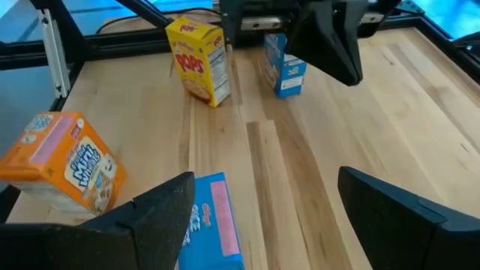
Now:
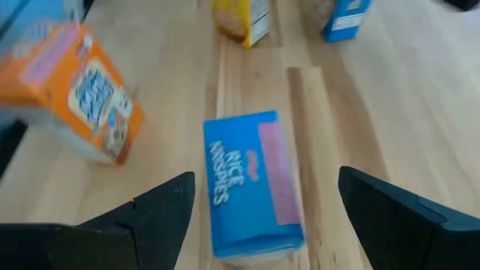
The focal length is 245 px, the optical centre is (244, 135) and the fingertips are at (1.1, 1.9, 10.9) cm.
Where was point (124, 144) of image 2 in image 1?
[109, 201]
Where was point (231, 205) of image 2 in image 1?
[191, 245]
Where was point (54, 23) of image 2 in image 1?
[53, 113]
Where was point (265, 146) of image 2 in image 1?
[215, 200]
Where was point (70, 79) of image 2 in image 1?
[66, 156]
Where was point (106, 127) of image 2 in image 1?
[94, 188]
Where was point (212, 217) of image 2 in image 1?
[179, 255]
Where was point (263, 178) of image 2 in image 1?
[214, 223]
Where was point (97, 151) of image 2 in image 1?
[85, 211]
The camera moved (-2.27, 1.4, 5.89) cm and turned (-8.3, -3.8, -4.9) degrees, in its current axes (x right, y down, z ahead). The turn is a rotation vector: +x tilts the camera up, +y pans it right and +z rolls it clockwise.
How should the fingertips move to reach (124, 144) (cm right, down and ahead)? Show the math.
Match in image 1: (109, 201)
Lens distortion: small
Without the rotation = (109, 201) rotated by (8.3, 3.8, 4.9) degrees = (129, 152)
Shift in y = 152 − 144 = 8 px, too small to triangulate
Estimated depth ≈ 26.1 cm
Right of the camera = (x − centre x) × depth ÷ focal length = (124 − 244) × 26.1 ÷ 245 = -12.8 cm
Down from the camera = (y − centre y) × depth ÷ focal length = (144 − 135) × 26.1 ÷ 245 = 1.0 cm
From the fingertips = (right, down, depth) − fingertips = (-12.8, 1.0, 26.1) − (1.1, 1.9, 10.9) = (-13.9, -0.9, 15.2) cm
Would closing now pinch that exact spot? no
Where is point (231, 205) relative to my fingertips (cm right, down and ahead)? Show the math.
Match in image 1: (191, 245)
Lens distortion: small
Without the rotation = (191, 245) rotated by (8.3, 3.8, 4.9) degrees = (203, 200)
Shift in x = 203 − 231 = -28 px
Pixels from centre = 203 − 244 = -41 px
Depth = (focal length × move right − pixels from centre × move ahead) ÷ shift = (245 × (-2.27) − (-41) × 5.89) ÷ (-28) = (-556.15 − (-241.49)) ÷ (-28) = -314.66 ÷ (-28) = 11.2 cm
Right of the camera = (x − centre x) × depth ÷ focal length = (231 − 244) × 11.2 ÷ 245 = -0.6 cm
Down from the camera = (y − centre y) × depth ÷ focal length = (205 − 135) × 11.2 ÷ 245 = 3.2 cm
From the fingertips = (right, down, depth) − fingertips = (-0.6, 3.2, 11.2) − (1.1, 1.9, 10.9) = (-1.7, 1.3, 0.3) cm
Would closing now pinch that exact spot? maybe
